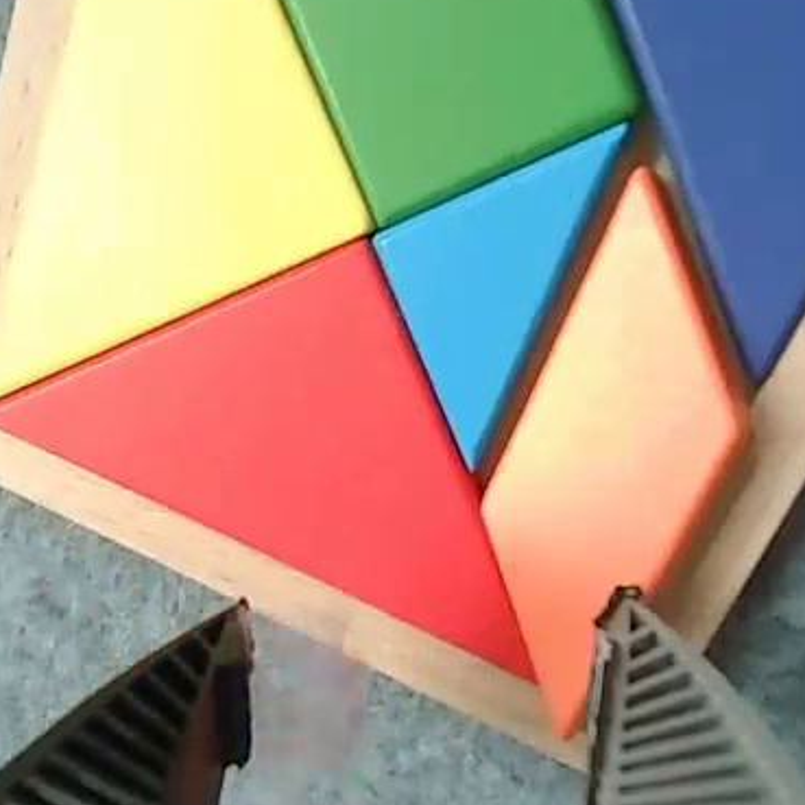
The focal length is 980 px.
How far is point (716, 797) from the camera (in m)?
0.085
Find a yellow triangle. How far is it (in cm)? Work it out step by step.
Location: (193, 173)
Opposite edges: (67, 43), (180, 315)
Span in the image = sqrt((180 - 67)^2 + (315 - 43)^2) = 295 px
Physical span ≈ 4.0 cm
Depth = focal length * physical span / span in the image = 980 * 4.0 / 295 = 13.3 cm
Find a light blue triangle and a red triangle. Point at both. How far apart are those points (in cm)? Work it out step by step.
Light blue triangle: at (474, 267), depth ≈ 12.6 cm
Red triangle: at (275, 415), depth ≈ 14.0 cm
Offset in the image plane ≈ 3.2 cm
Depth offset = 14.0 - 12.6 = 1.4 cm
Distance = sqrt(offset in the image plane^2 + depth offset^2) = sqrt(3.2^2 + 1.4^2) = 3.5 cm
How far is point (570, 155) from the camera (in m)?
0.120
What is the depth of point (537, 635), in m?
0.136
